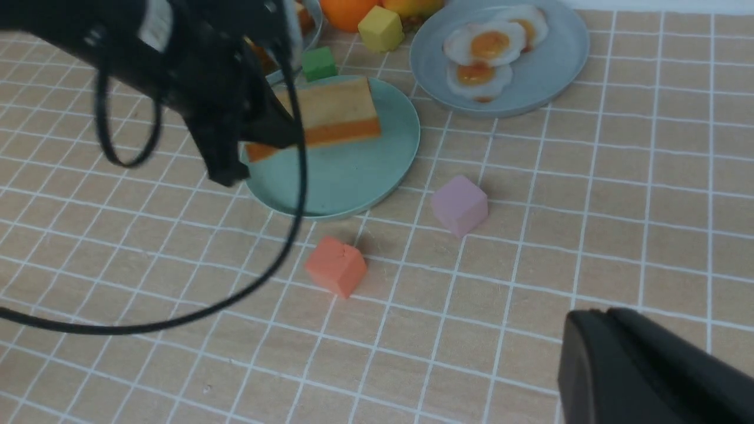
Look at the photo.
If this image were mirrored top-to-bottom, would the pink cube near (459, 199) then be to the right or left of the orange cube near (336, 265)?
(A) right
(B) left
(A)
If rows were numbered upward starting from the bottom edge, which of the pink cube near (459, 199) or the orange cube near (336, 265) would be in a lower-numbered row?
(A) the pink cube
(B) the orange cube
(B)
If this photo were rotated 90 degrees clockwise, would the orange cube near (336, 265) end up above or below the pink cube near (459, 199)?
(A) below
(B) above
(B)
